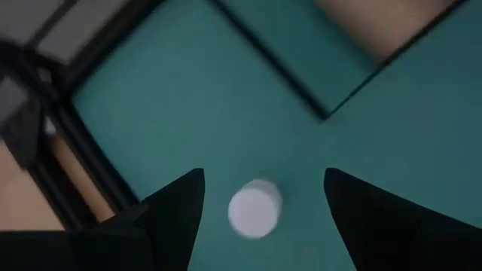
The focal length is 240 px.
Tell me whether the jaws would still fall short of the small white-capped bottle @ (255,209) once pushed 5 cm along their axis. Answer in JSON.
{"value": false}

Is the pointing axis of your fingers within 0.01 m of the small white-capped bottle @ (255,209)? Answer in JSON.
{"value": false}

